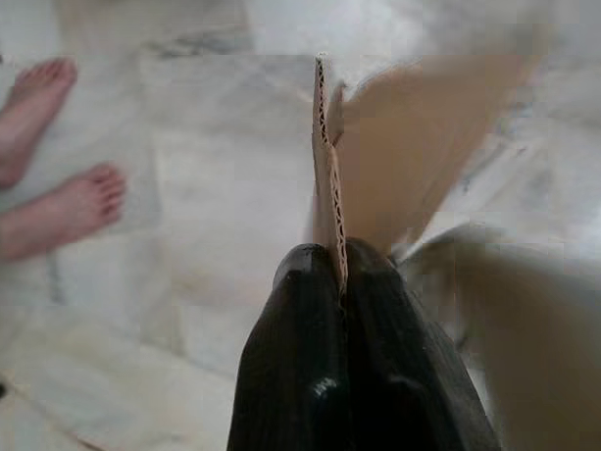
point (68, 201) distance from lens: 63.9 cm
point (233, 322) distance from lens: 65.6 cm
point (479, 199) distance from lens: 64.2 cm
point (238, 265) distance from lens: 66.2 cm
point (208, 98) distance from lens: 68.1 cm
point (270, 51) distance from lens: 68.2 cm
